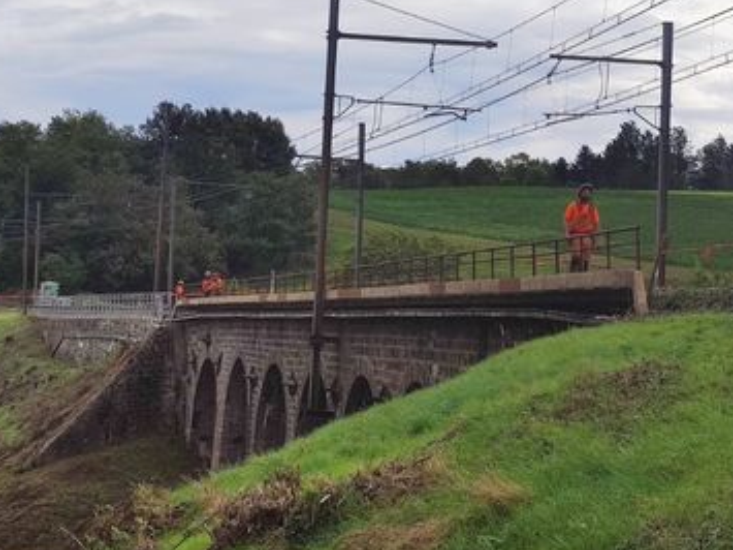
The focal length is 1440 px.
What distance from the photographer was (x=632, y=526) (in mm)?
9547

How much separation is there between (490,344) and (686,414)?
38.8 feet

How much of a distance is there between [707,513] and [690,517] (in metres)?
0.13

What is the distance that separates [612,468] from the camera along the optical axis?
1089 cm

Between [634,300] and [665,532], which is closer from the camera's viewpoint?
[665,532]

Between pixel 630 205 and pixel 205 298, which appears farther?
pixel 630 205

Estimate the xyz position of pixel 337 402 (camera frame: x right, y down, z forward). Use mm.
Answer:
(-620, 2731, 30929)

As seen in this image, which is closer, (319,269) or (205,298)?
(319,269)

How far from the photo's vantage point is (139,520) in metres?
15.9

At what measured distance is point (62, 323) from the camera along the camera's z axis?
59956 mm

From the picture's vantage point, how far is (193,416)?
4385cm

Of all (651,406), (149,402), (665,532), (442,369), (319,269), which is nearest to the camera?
(665,532)

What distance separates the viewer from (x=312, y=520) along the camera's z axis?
1260 cm

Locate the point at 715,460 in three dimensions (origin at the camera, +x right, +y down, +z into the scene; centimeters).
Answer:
(248, 131, 1019)

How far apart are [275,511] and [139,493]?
425 centimetres

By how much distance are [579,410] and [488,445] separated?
88cm

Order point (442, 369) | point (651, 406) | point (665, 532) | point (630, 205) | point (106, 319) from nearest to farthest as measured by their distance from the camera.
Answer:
point (665, 532)
point (651, 406)
point (442, 369)
point (106, 319)
point (630, 205)

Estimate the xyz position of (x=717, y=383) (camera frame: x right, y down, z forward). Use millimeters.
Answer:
(3106, 960, 12663)

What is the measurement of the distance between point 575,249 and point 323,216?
984cm

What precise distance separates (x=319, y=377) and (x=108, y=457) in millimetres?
11230

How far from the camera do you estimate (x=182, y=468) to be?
135 ft

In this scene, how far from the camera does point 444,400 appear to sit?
16866mm

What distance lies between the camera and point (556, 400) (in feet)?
44.8
